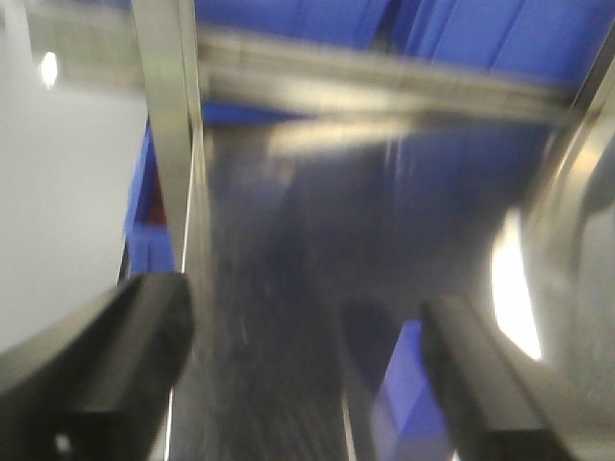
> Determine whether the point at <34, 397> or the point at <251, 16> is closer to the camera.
point at <34, 397>
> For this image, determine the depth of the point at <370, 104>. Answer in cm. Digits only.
68.1
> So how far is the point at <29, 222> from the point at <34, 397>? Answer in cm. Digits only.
157.3
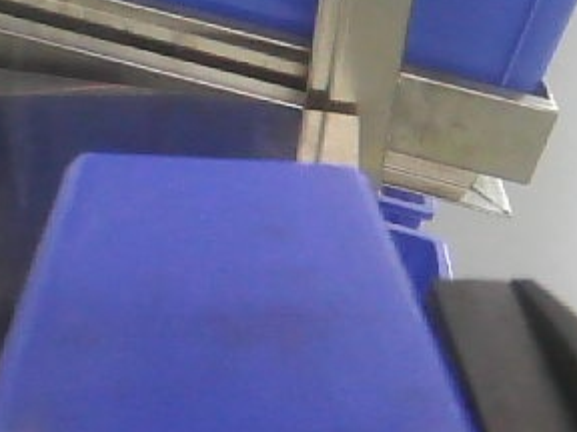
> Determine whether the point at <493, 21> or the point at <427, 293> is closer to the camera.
point at <427, 293>
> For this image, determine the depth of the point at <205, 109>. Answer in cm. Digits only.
70.8
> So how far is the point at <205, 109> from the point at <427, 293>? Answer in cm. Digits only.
60.9
